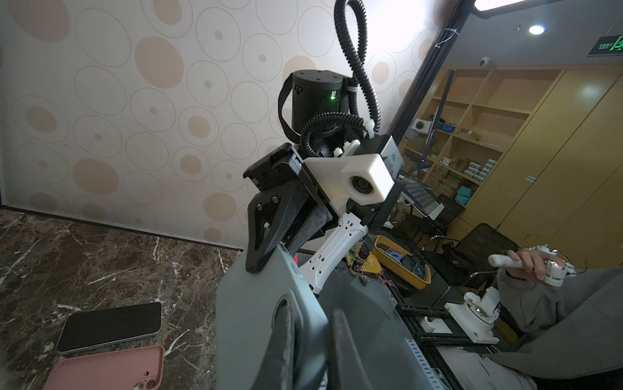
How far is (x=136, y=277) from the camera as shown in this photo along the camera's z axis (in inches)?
20.46

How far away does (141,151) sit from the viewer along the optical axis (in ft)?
2.01

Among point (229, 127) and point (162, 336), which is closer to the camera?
point (162, 336)

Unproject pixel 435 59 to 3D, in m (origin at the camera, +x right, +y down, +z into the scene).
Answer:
(0.383, -0.381, 0.654)

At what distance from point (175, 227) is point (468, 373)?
105.2cm

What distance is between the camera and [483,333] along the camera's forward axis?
2.690ft

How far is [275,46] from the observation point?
0.58m

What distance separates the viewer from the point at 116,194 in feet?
2.12

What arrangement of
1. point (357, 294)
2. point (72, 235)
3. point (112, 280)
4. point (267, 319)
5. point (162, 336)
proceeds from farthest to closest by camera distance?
point (357, 294) > point (72, 235) > point (112, 280) > point (162, 336) > point (267, 319)

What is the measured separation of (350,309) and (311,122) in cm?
65.9

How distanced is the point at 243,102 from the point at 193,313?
1.707 ft

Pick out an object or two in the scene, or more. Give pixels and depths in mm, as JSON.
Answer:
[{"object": "pink case", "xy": [108, 369], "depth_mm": 368}, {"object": "bare black phone", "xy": [109, 326], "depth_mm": 414}]

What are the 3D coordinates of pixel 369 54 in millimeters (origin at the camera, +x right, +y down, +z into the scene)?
(179, -384, 638)

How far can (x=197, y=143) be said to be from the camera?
63.7cm

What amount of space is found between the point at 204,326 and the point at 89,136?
545 mm

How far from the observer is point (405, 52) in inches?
25.87

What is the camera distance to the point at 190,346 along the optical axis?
17.71 inches
